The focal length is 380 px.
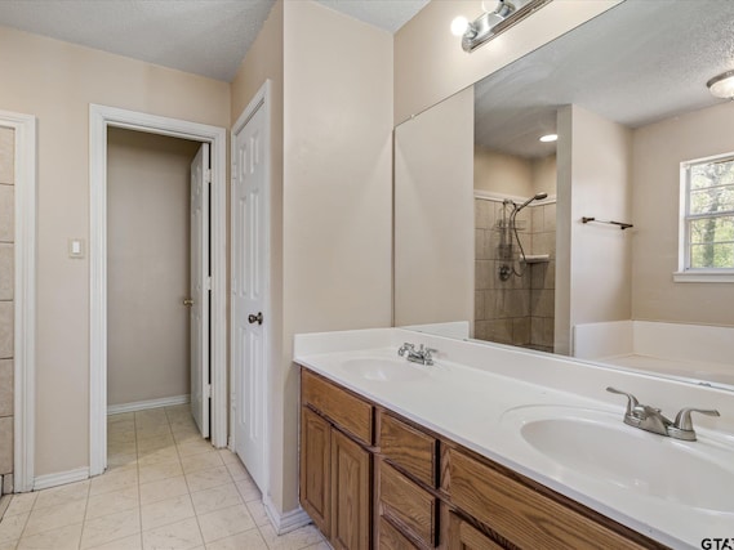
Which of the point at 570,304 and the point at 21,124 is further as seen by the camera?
the point at 21,124

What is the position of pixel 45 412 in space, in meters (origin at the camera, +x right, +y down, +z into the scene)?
(-1.76, 0.75, 2.02)

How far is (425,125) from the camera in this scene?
1.87 metres

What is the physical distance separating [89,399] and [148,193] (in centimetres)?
172

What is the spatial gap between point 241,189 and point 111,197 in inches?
57.5

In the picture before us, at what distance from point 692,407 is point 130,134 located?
3.70 meters

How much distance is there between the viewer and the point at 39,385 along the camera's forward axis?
200cm

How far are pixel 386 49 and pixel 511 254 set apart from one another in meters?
1.29

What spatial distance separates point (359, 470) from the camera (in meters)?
1.31

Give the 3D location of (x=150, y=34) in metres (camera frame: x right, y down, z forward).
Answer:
(-1.17, -1.30, 2.01)

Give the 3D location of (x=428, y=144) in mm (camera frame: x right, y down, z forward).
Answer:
(296, -631, 1877)

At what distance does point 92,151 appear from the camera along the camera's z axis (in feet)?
6.95

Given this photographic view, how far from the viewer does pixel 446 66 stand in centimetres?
174

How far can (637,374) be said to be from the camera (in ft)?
3.66

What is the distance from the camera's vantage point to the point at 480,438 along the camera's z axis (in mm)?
904

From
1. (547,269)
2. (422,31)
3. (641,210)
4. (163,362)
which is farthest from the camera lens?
(163,362)

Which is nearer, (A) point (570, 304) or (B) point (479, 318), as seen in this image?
(A) point (570, 304)

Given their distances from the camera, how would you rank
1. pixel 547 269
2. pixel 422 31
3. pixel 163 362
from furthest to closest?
pixel 163 362
pixel 422 31
pixel 547 269

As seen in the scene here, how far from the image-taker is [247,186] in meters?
2.19

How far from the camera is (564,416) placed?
1071 millimetres

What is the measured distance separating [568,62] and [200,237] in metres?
2.34

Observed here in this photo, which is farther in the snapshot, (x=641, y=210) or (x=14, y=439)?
(x=14, y=439)

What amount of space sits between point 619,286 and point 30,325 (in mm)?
2677
